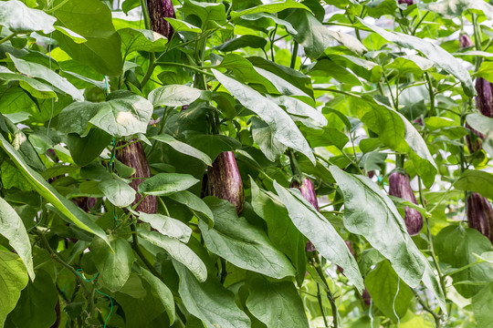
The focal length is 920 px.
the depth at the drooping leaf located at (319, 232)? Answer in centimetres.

170

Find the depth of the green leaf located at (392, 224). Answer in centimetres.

183

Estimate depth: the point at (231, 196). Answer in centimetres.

182

